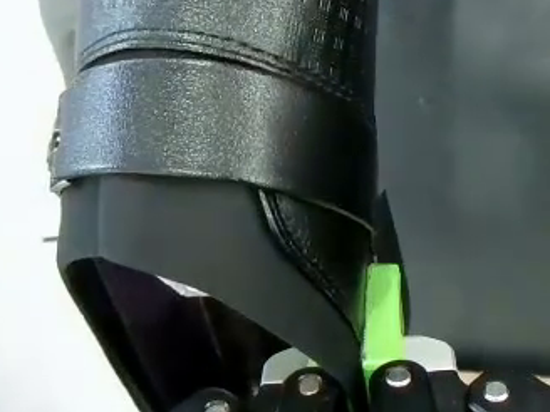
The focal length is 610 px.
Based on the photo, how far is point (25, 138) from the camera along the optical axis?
6.168 feet

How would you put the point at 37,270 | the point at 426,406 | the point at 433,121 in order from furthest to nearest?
the point at 37,270 → the point at 433,121 → the point at 426,406

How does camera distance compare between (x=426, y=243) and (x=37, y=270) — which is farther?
(x=37, y=270)

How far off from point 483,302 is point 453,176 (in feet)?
0.198

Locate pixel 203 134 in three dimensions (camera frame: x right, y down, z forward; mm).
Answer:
(-12, -12, 102)

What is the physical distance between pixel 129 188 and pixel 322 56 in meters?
0.043

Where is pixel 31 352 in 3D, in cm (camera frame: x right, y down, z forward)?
(-82.6, 50.2, 191.4)

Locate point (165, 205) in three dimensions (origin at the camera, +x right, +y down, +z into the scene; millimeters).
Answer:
(-19, 0, 102)

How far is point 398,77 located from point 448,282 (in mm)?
96

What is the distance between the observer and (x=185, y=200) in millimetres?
102

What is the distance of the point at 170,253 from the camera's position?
10.2 centimetres

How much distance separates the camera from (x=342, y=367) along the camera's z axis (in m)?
0.110

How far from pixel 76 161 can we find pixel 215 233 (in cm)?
2.9

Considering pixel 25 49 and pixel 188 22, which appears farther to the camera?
pixel 25 49

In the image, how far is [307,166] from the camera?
108mm

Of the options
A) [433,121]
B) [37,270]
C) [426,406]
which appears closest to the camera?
[426,406]

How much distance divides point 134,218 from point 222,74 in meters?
0.029

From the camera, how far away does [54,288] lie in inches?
72.18

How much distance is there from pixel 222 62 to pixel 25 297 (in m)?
2.012

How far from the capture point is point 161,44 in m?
0.104

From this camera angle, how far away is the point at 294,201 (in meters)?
0.108

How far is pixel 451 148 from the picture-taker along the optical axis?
254mm
